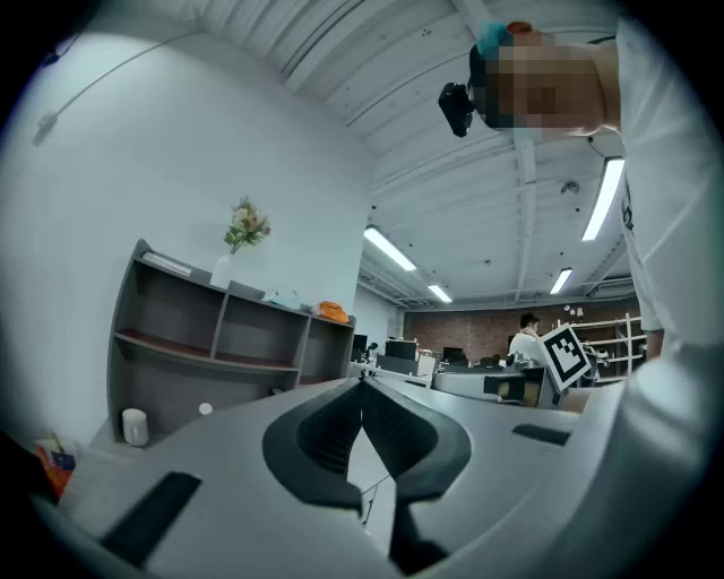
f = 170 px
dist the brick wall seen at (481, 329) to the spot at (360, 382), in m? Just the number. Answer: 5.082
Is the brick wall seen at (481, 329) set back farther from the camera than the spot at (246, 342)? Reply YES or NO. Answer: YES
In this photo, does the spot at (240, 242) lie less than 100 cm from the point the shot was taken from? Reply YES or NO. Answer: YES
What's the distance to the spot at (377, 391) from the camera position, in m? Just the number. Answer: 0.092
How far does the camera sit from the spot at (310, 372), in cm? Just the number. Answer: 77.0
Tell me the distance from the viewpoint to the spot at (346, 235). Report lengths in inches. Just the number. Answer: 41.6
